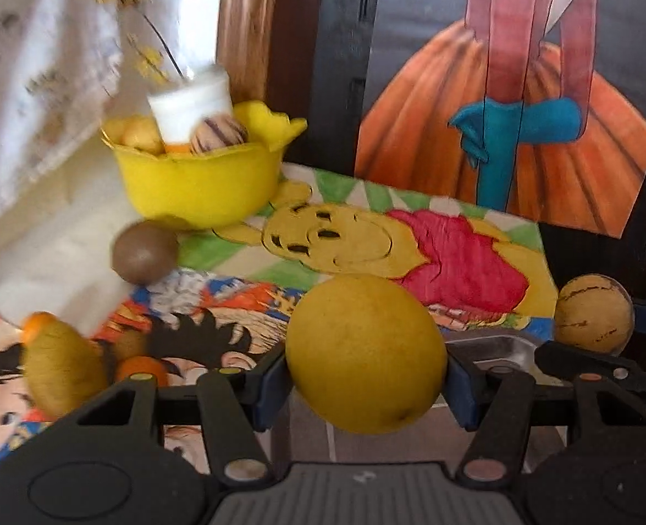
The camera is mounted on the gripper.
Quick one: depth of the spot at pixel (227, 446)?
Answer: 68 millimetres or so.
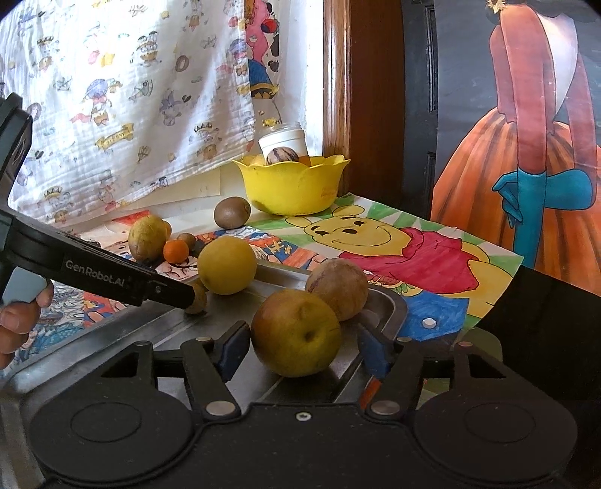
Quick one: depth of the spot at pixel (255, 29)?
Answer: 455 millimetres or so.
